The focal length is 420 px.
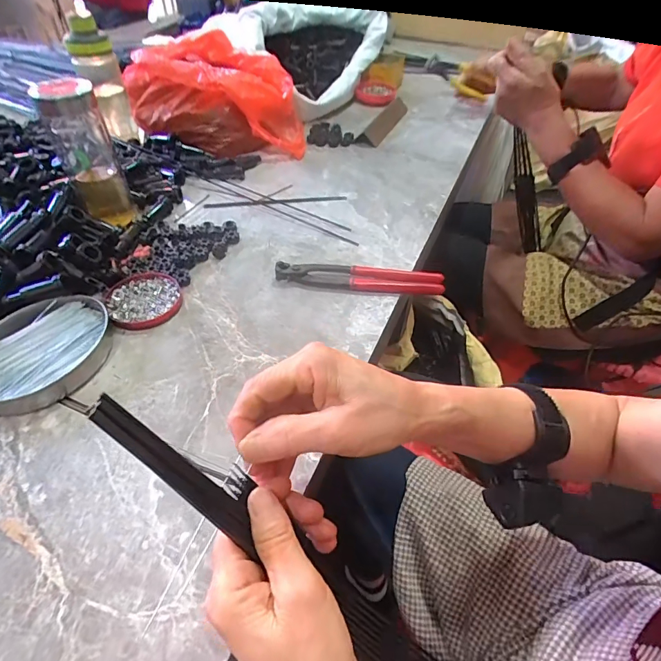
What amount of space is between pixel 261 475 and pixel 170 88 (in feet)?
2.31

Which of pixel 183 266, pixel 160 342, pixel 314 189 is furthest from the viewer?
pixel 314 189

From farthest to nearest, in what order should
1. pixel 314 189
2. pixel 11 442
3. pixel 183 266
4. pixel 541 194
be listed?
pixel 541 194, pixel 314 189, pixel 183 266, pixel 11 442

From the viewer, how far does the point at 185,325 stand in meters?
0.46

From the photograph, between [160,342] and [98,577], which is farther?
[160,342]

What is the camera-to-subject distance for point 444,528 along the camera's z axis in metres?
0.46

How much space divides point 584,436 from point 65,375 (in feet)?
1.50

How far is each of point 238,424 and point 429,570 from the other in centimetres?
33.9

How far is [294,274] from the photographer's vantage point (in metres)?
0.49

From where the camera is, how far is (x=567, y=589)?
1.321 feet

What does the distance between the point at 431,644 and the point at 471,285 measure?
618 millimetres

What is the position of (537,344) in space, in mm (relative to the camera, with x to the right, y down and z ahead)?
(391, 27, 787)

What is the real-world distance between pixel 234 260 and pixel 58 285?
0.19 m

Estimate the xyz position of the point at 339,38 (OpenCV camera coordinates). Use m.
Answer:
(0.018, -0.606, 0.866)

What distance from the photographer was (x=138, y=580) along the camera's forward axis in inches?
11.36

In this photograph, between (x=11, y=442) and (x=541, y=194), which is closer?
(x=11, y=442)

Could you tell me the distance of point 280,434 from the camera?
0.773ft

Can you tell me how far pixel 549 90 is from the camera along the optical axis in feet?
1.82

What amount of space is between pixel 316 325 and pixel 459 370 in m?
0.51

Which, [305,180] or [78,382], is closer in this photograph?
[78,382]

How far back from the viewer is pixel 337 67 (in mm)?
891

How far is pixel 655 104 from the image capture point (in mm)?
618

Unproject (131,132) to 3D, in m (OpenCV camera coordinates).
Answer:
(-0.350, -0.348, 0.733)
